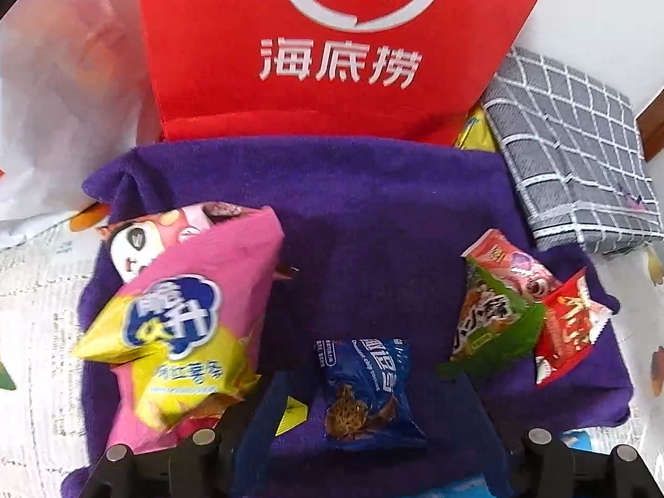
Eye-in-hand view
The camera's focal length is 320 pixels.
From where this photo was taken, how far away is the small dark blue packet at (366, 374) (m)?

0.153 m.

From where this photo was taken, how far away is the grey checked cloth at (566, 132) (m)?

0.257 m.

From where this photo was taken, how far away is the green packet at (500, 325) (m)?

0.150 m.

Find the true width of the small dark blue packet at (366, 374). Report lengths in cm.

3.9 cm.

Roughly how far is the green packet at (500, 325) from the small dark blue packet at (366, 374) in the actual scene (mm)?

70 mm.

